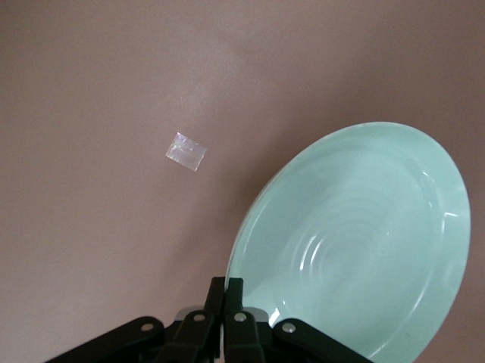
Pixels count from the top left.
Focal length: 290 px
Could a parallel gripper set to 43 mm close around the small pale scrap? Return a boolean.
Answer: true
